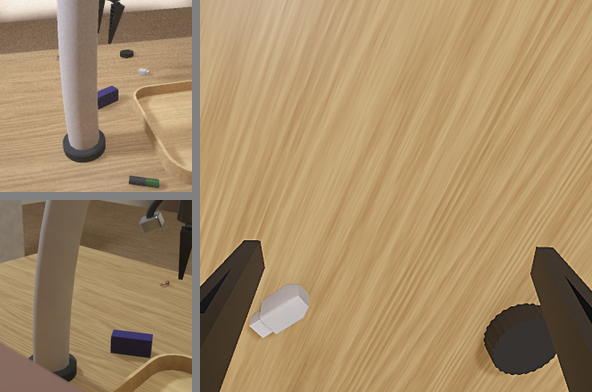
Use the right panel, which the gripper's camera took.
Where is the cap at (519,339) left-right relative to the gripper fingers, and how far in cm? 8.6 cm right
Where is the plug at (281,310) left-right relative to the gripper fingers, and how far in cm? 6.8 cm left
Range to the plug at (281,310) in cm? 25.2 cm
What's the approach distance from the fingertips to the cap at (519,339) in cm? 13.4 cm
